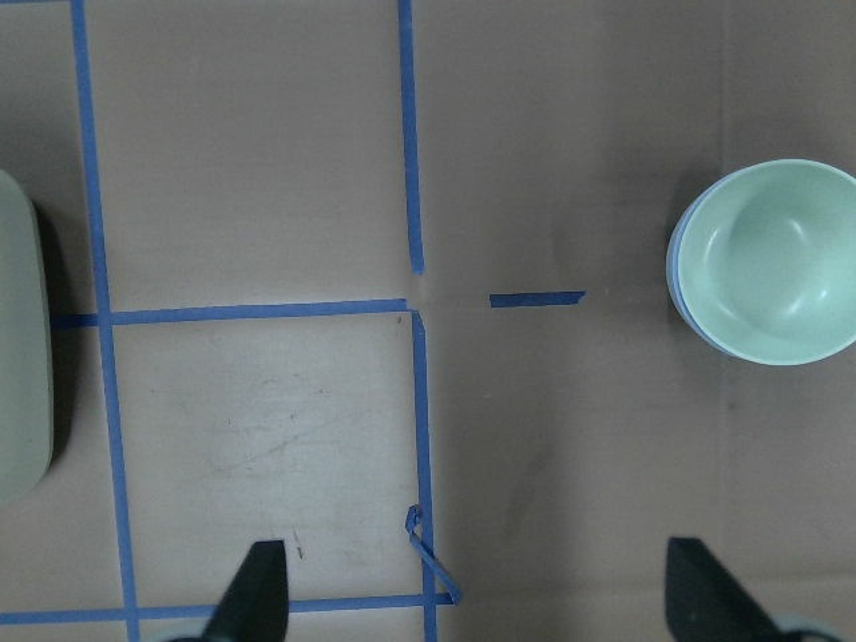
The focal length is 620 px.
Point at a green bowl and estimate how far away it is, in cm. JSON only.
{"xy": [765, 253], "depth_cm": 46.9}
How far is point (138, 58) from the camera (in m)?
0.457
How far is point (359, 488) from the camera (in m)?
0.490
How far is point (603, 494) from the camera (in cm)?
49.4
